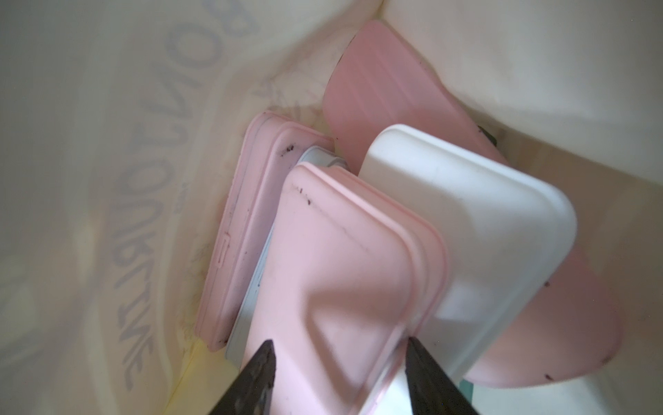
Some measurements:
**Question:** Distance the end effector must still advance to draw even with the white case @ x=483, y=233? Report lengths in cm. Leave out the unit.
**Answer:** 1.6

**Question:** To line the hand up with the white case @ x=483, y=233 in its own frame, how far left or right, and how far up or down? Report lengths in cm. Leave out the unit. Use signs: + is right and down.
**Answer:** +5.8, -4.1

